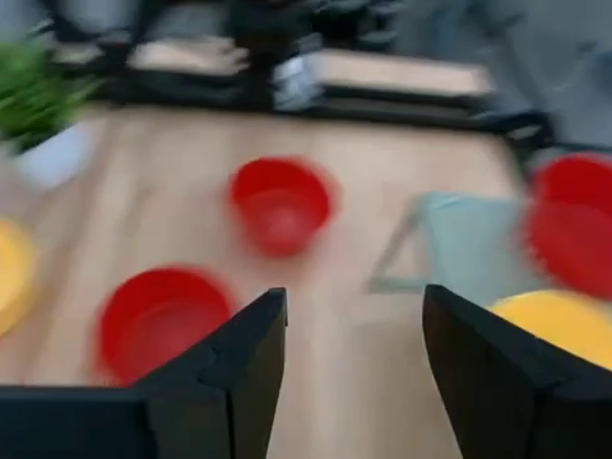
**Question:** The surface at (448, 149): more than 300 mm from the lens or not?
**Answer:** yes

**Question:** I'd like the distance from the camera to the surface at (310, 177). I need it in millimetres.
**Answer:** 470 mm

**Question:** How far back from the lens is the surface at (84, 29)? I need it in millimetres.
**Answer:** 477 mm

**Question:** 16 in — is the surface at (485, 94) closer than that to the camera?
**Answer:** no

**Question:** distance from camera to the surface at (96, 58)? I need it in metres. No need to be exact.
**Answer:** 0.50 m

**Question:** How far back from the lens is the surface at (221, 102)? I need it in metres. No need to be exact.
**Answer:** 0.57 m

